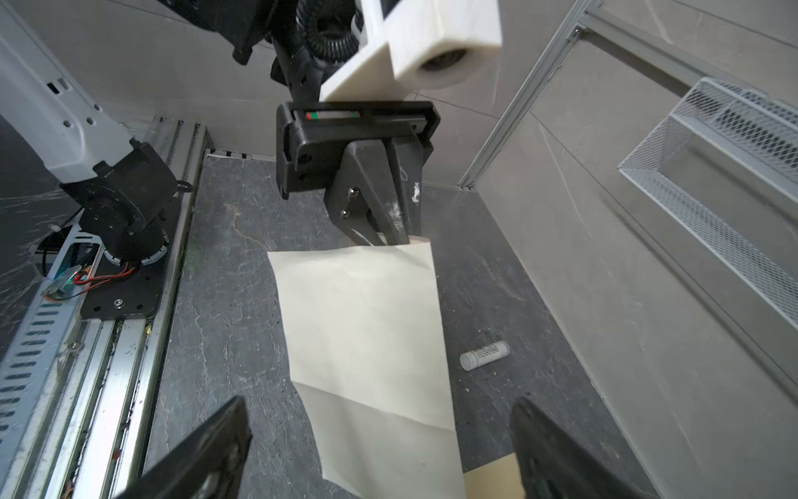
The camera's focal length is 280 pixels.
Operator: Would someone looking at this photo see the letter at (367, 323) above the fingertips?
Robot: yes
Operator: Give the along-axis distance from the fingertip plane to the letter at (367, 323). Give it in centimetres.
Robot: 5.3
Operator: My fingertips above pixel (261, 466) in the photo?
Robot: yes
